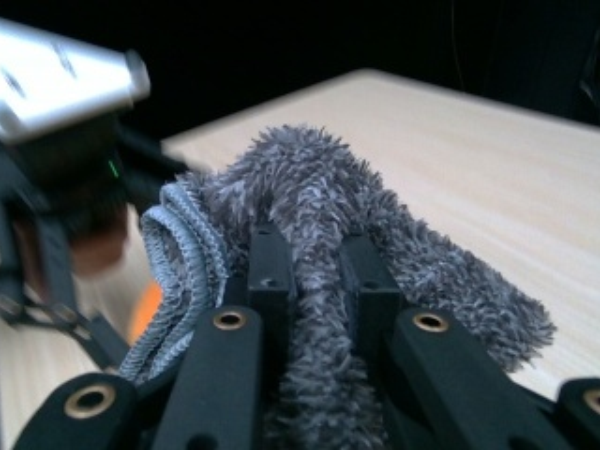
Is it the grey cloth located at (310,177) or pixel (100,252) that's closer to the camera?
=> the grey cloth located at (310,177)
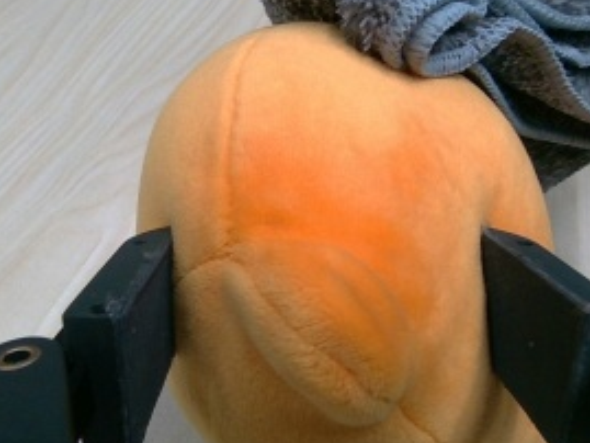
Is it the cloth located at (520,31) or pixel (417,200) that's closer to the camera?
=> pixel (417,200)
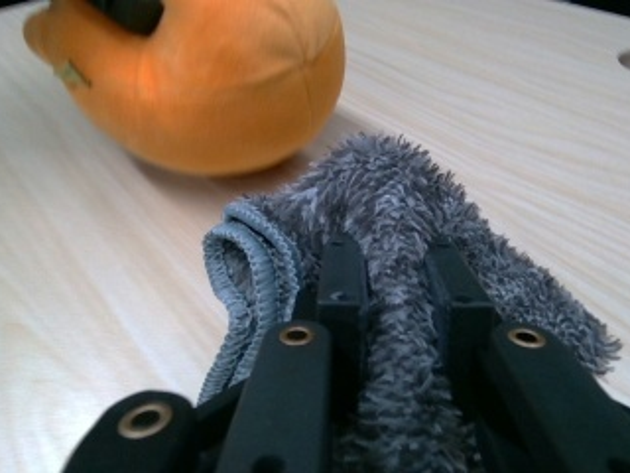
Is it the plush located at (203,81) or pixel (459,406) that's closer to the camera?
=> pixel (459,406)
